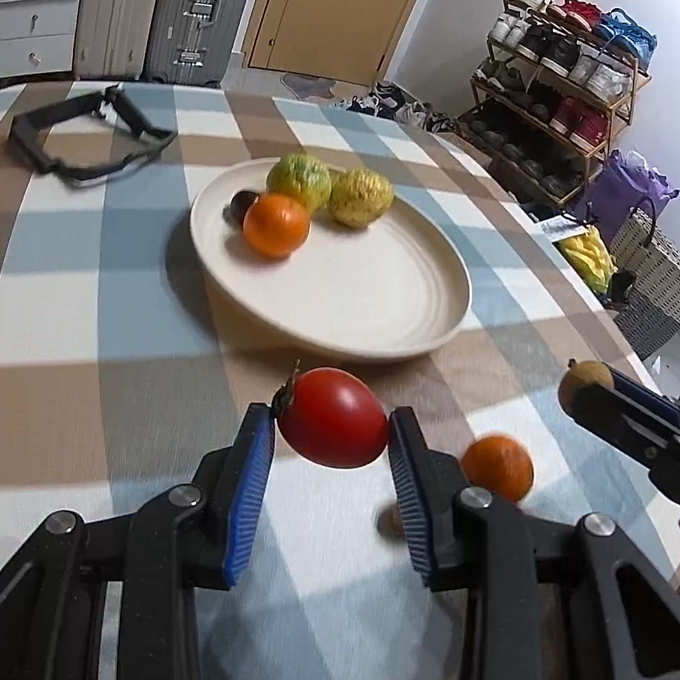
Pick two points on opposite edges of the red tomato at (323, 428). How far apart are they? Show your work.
True size ≈ 2.9 cm
Edge pixels: (300, 456), (363, 383)
Apparent size = sqrt((363 - 300)^2 + (456 - 383)^2) = 96 px
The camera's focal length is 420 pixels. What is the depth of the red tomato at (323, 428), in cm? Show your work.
Distance from the camera = focal length * true size / apparent size = 420 * 2.9 / 96 = 12.7 cm
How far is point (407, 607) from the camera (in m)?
0.185
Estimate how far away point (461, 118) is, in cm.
211.6
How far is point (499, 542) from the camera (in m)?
0.062
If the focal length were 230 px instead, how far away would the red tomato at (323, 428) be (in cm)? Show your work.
Distance from the camera = focal length * true size / apparent size = 230 * 2.9 / 96 = 6.9 cm
